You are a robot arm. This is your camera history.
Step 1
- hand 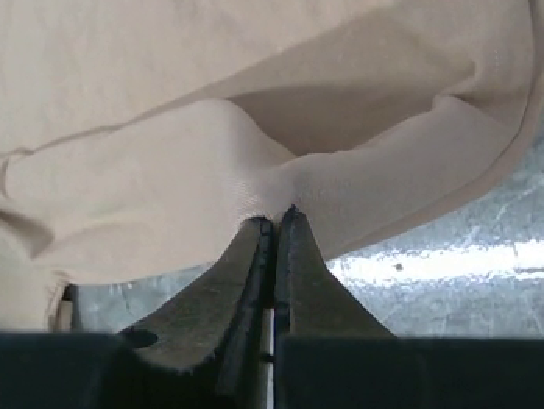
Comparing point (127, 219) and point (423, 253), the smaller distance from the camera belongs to point (423, 253).
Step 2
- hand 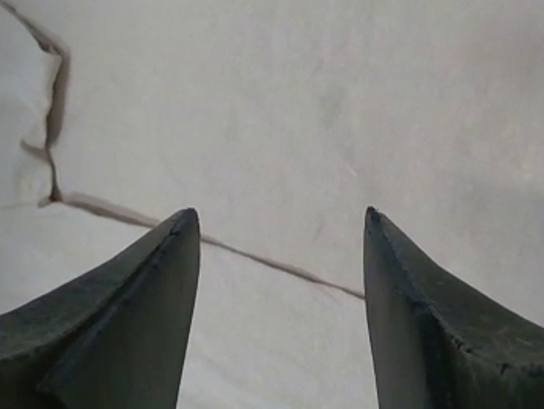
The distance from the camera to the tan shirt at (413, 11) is 8.8 inches.
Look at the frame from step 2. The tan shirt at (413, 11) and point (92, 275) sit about 6.6 inches from each other.
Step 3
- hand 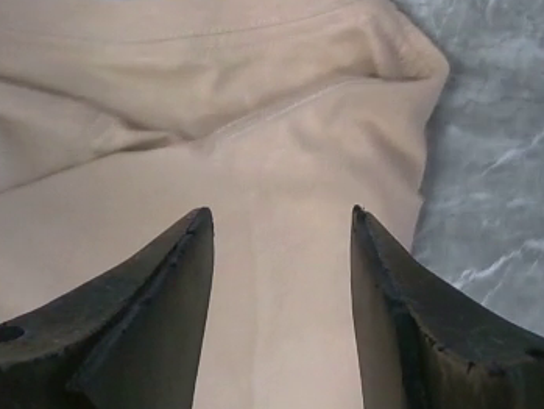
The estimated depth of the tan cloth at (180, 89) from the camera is 9.4 inches.
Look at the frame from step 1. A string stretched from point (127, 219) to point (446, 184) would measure 9.2 inches.
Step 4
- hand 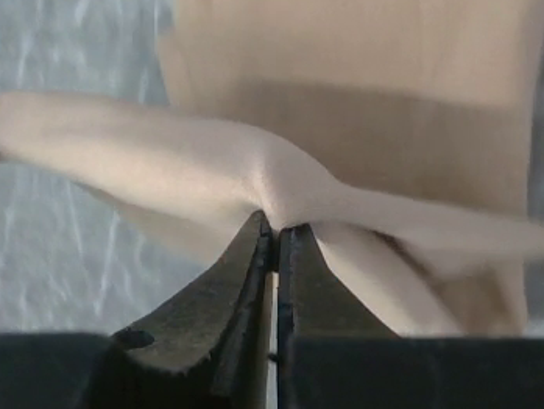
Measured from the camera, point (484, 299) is 10.6 inches away.
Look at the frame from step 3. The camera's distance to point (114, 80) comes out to 9.7 inches.
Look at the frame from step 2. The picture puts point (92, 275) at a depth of 4.1 inches.
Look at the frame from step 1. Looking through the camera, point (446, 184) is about 9.4 inches away.
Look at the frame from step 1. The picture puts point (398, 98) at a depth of 10.8 inches.
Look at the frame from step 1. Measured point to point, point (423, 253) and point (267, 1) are 5.7 inches apart.
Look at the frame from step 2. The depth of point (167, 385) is 4.8 inches.
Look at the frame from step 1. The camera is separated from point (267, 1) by 11.8 inches.
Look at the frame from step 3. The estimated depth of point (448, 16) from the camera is 7.8 inches.
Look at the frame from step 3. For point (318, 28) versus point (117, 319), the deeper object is point (318, 28).
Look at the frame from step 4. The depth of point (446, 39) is 10.7 inches.
